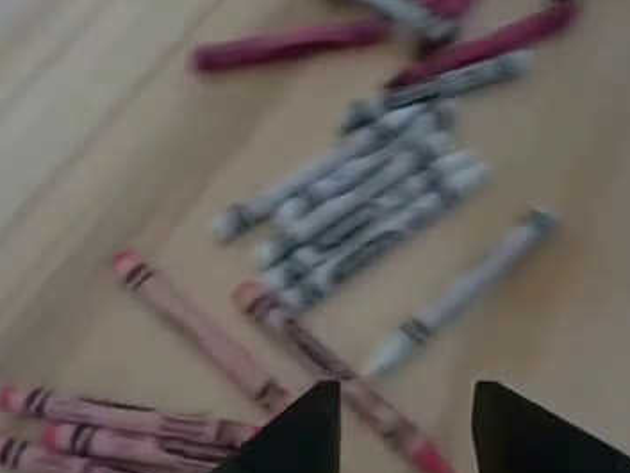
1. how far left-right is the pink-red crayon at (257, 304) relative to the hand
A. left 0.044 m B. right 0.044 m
A. left 0.044 m
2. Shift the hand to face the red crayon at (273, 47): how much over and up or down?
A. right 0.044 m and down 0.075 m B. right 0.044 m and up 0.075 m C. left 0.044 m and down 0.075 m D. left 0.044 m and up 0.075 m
D. left 0.044 m and up 0.075 m
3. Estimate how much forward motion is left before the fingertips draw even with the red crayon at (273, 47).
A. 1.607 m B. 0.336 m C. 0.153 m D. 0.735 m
C. 0.153 m
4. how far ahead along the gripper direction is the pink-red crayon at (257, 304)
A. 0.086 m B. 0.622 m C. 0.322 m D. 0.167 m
A. 0.086 m
